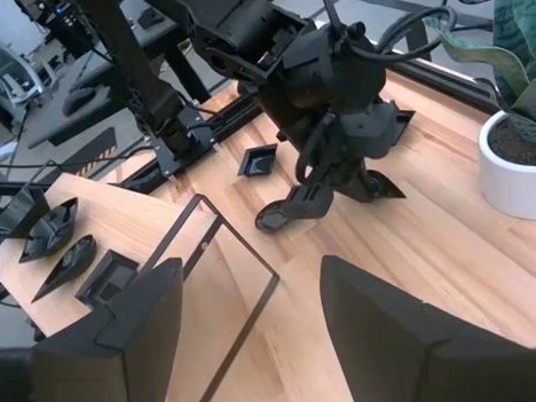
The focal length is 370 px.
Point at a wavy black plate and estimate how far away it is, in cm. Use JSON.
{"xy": [53, 230], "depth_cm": 49.2}
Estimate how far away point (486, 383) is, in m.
0.05
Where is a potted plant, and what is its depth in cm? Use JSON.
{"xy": [534, 136], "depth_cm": 32.6}
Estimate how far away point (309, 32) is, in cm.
34.6
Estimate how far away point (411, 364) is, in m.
0.07
